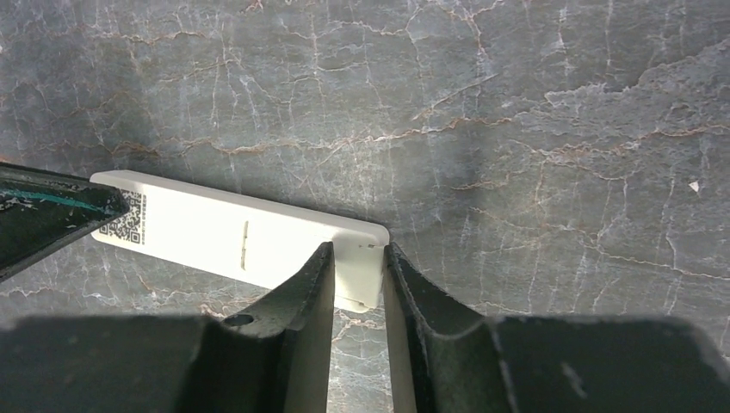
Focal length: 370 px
What's the distance from my viewpoint to point (x=275, y=43) in inches?
Answer: 6.5 in.
Could you tell me how far apart point (x=275, y=43) and point (x=269, y=228) really are in inches?
Answer: 3.2 in.
Point (x=627, y=282) is how far from the camera in inches?
Answer: 5.7 in.
For this image, determine the depth of point (x=644, y=46). (Unit: inches)
Answer: 5.1 in.
Who's closer to the camera, point (x=57, y=278) or point (x=351, y=249)?
Answer: Point (x=351, y=249).
